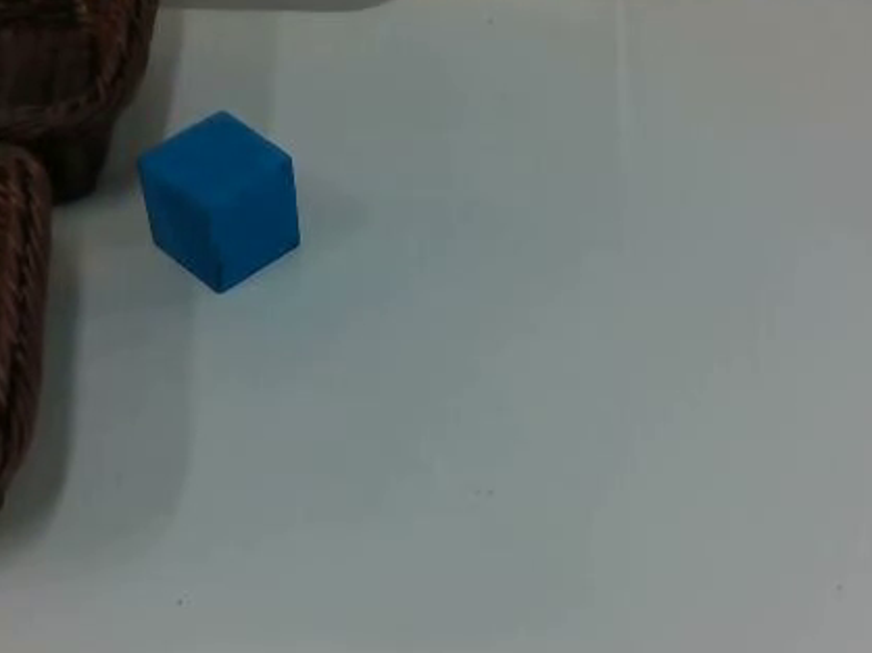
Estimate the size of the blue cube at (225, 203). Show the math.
True size ≈ 6.9 cm
Endpoints: (181, 129), (263, 268)
Size in pixels = √((263 - 181)² + (268 - 129)²) = 161 px
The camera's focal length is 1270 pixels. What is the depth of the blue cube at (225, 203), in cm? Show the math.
Depth = focal length · true size / size in pixels = 1270 · 6.9 / 161 = 54.4 cm
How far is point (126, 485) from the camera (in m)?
0.500
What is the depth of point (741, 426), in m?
0.516
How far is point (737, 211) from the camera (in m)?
0.603
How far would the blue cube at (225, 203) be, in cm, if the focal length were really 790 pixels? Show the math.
Depth = focal length · true size / size in pixels = 790 · 6.9 / 161 = 33.9 cm
